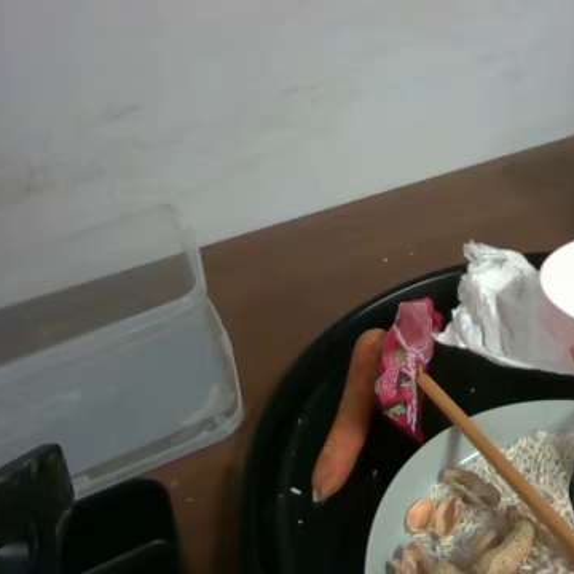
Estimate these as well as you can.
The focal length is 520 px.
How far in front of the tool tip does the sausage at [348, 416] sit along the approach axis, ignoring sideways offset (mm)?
Looks like 174 millimetres.

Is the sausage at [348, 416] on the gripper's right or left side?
Right.

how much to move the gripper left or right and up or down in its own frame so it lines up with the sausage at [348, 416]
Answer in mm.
It's 14 millimetres to the right and 133 millimetres down.

